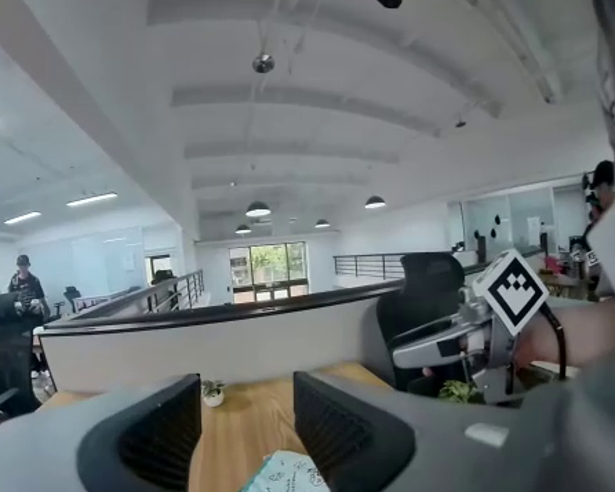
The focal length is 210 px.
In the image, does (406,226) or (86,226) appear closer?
(86,226)

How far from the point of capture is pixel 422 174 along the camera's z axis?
5467 millimetres

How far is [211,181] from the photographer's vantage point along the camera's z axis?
5.23 m

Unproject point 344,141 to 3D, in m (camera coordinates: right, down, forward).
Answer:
(0.918, -2.434, 4.825)

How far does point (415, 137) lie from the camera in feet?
16.20

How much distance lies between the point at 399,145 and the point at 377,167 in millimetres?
1183

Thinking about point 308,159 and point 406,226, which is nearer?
point 308,159

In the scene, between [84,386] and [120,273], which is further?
[120,273]

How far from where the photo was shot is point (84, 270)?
3.14 meters

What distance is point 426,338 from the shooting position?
0.756 ft

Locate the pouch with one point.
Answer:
[286, 487]

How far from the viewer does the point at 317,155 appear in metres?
4.99

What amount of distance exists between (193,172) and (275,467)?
222.15 inches

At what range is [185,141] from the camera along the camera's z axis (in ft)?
11.48

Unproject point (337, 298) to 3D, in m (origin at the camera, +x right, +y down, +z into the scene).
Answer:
(0.125, 0.210, 0.848)

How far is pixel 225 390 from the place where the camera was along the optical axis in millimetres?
561

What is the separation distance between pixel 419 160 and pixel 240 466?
21.722 feet

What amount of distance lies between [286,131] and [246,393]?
4.58 m
